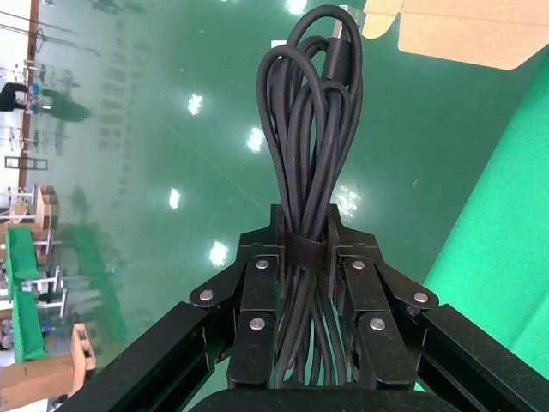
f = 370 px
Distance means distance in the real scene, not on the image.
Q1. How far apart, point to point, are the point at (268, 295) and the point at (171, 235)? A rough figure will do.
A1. 98 centimeters

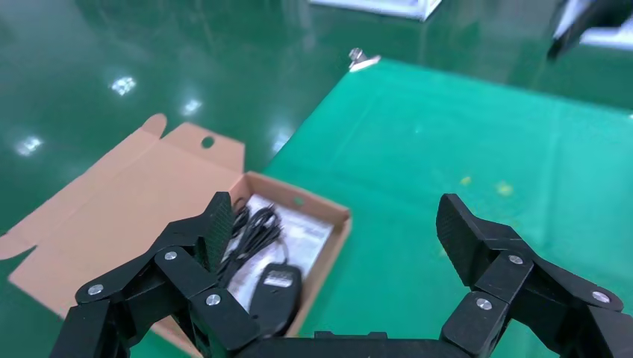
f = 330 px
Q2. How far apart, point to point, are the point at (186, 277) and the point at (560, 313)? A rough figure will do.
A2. 11 centimeters

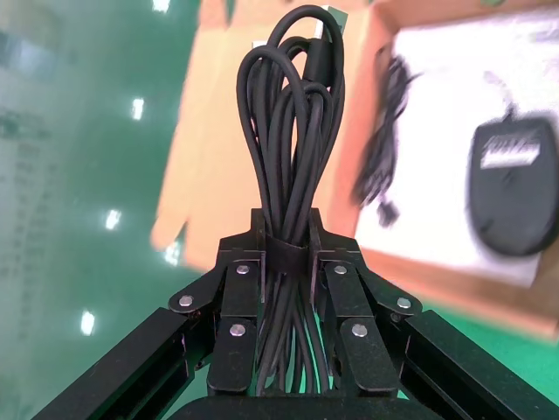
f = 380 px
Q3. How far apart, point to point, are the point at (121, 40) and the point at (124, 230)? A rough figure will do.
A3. 33 centimeters

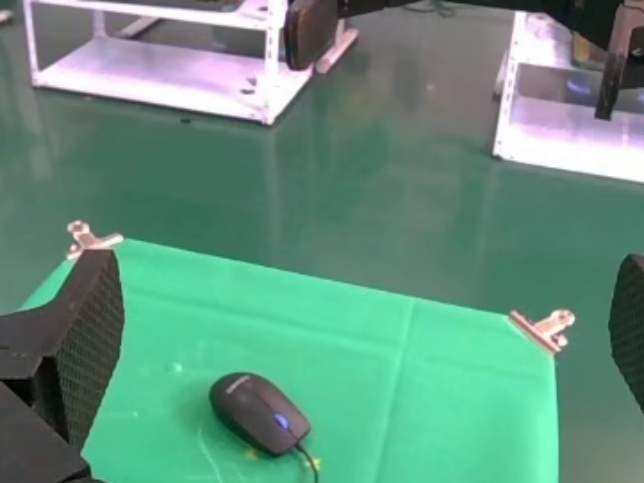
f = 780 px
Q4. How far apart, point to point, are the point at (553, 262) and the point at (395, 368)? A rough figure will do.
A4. 152 centimeters

